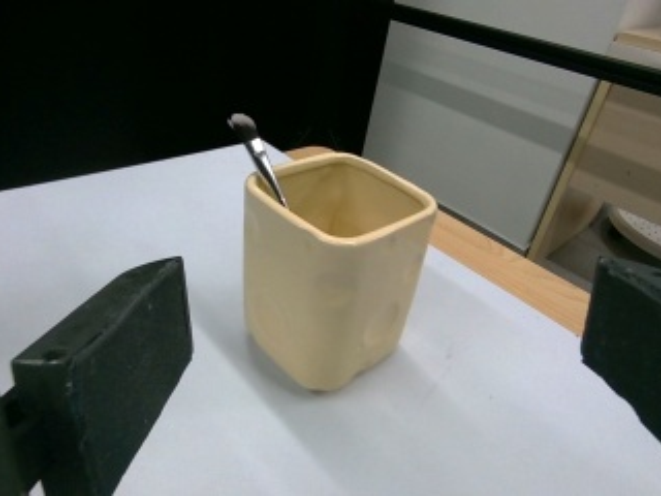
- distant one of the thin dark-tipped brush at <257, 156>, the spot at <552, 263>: the spot at <552, 263>
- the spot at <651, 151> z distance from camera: 1118 mm
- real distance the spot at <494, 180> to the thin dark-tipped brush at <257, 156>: 1346 mm
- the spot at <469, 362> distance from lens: 290 mm
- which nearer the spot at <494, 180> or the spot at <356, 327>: the spot at <356, 327>
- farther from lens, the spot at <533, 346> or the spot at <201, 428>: the spot at <533, 346>
